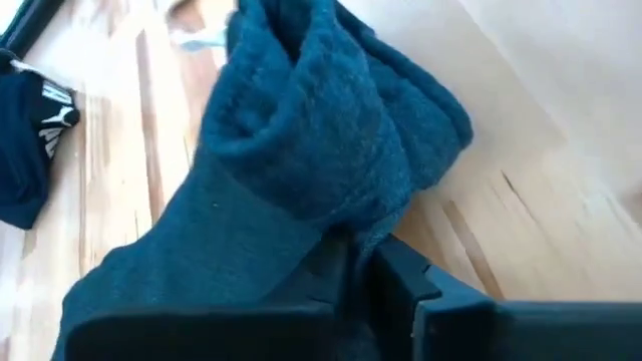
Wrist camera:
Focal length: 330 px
The navy cloth at (30, 134) lies ahead of the gripper tips, along the gripper axis, by 20.0 centimeters.
For alignment with the navy cloth at (30, 134), the direction of travel is left.
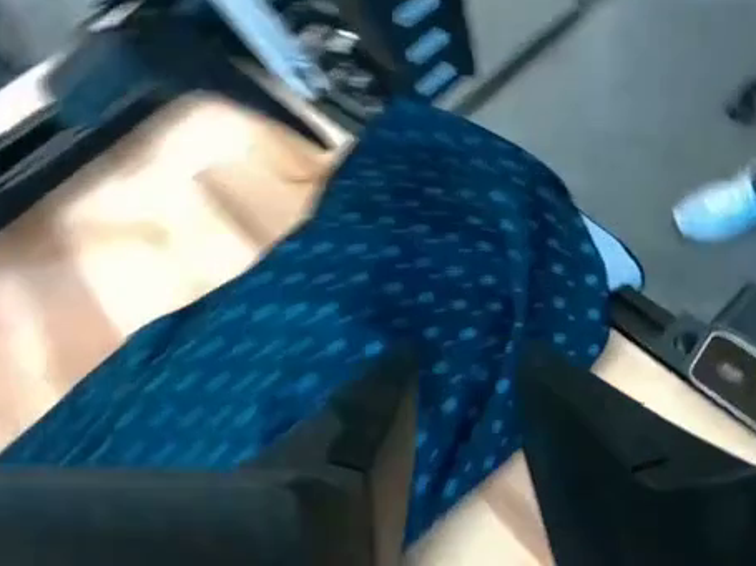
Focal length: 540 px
The navy cloth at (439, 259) lies ahead of the gripper tips, along the gripper axis, by 14.4 centimeters.
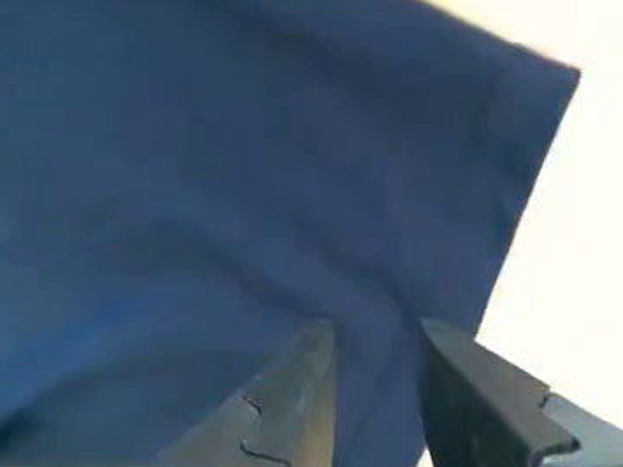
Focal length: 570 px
The navy cloth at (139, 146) lies ahead of the gripper tips, along the gripper axis, by 7.5 centimeters.
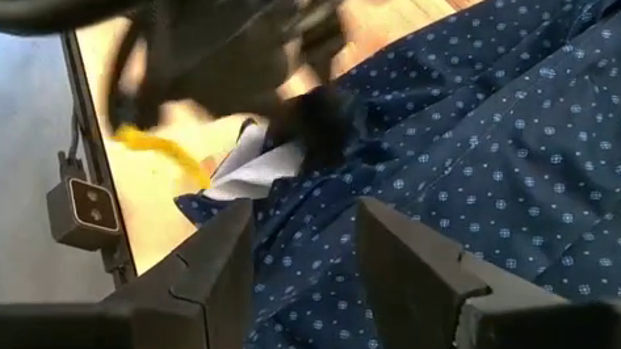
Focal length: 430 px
The dotted cloth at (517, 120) lies ahead of the gripper tips, along the gripper axis, by 11.9 centimeters.
